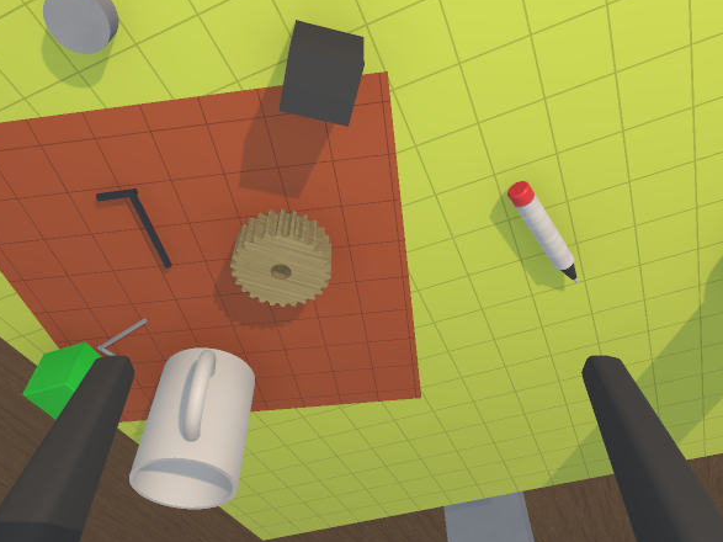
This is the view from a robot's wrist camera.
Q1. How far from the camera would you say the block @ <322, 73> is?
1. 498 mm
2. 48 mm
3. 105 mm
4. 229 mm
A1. 4

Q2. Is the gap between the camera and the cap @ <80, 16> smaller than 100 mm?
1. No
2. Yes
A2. 1

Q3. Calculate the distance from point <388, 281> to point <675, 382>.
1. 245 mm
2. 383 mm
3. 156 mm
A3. 1

